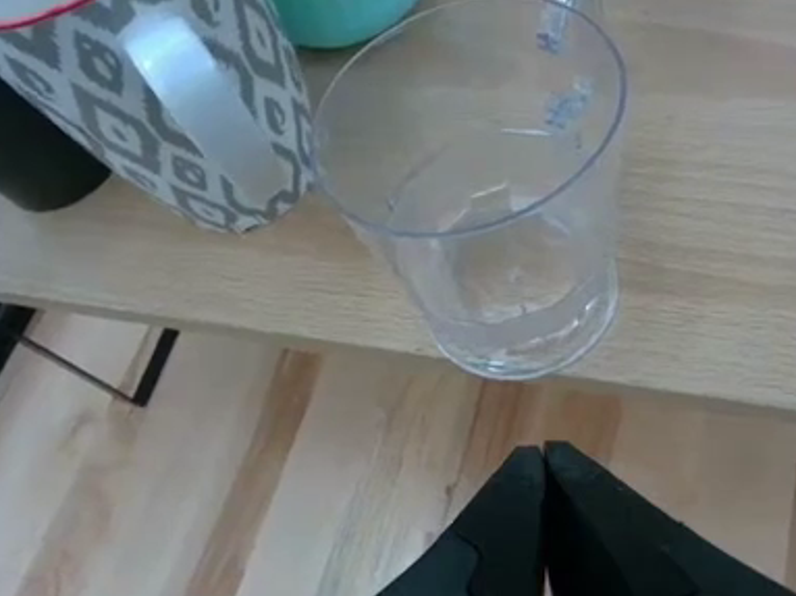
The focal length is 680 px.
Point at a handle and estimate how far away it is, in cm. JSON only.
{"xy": [186, 77], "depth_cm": 16.7}
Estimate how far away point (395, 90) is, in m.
0.276
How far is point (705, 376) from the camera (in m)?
0.204
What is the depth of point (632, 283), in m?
0.220
